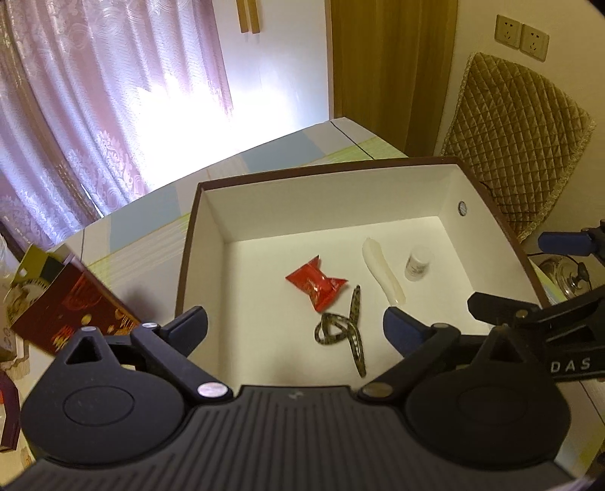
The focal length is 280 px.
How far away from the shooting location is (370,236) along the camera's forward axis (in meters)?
0.39

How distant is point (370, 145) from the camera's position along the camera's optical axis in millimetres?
540

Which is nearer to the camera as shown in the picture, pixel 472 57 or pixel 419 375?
pixel 419 375

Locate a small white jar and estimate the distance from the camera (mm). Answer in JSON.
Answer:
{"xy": [418, 263], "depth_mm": 312}

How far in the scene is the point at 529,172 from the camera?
22.48 inches

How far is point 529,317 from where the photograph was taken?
99mm

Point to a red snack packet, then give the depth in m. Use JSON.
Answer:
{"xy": [315, 281], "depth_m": 0.330}

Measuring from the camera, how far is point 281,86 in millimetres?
766

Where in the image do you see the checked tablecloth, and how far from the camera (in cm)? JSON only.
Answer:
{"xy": [144, 227], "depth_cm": 44.6}

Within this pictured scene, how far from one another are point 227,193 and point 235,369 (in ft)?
0.69

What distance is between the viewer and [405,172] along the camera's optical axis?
33.3cm

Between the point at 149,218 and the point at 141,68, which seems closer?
the point at 149,218

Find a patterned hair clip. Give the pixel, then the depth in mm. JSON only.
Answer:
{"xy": [345, 327], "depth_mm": 302}

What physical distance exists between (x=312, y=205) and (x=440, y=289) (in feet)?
0.67

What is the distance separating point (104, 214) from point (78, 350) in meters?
1.49

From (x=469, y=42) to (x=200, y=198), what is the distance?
2.936ft

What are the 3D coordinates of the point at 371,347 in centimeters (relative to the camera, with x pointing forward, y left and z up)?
(29.7, -8.6, -12.1)

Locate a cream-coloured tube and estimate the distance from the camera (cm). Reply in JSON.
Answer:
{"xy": [382, 270], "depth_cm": 35.1}

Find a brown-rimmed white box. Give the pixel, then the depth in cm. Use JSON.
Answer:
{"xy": [302, 219], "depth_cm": 38.6}

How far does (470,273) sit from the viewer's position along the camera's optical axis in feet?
1.08

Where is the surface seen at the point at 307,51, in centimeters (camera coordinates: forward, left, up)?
(56.2, -2.8, 45.3)

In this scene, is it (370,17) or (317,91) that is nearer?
(370,17)

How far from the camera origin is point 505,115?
0.57m
